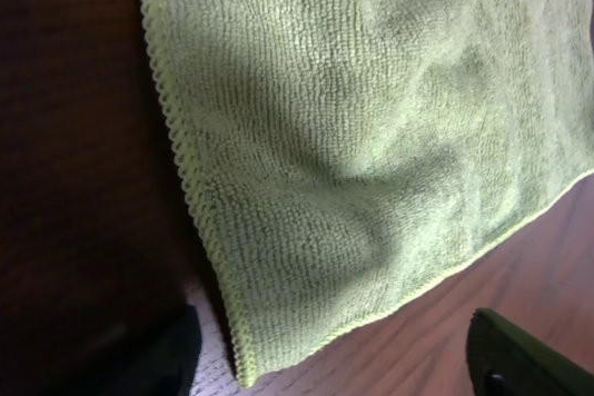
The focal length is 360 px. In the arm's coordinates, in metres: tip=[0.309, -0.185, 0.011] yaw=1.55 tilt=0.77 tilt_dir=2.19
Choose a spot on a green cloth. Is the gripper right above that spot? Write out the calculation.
Green cloth: at (383, 117)
Going straight down, the gripper lands at: (295, 308)
Error right in the image ≈ 0.036 m
Error up in the image ≈ 0.061 m
Image right, in the arm's axes = (cos(yaw), sin(yaw)) = (cos(1.55), sin(1.55)) = (0.021, 1.000)
Image up, in the arm's axes = (-sin(yaw), cos(yaw)) = (-1.000, 0.021)
Move = error right × image right + error up × image up = 0.036 × (0.021, 1.000) + 0.061 × (-1.000, 0.021) = (-0.060, 0.037) m
New position = tip + move = (0.309, -0.185) + (-0.060, 0.037) = (0.249, -0.148) m
Distance to move = √((-0.060)² + 0.037²) = 0.070 m
Lined up (within 0.02 m)? 0.070 ≥ 0.02, so no
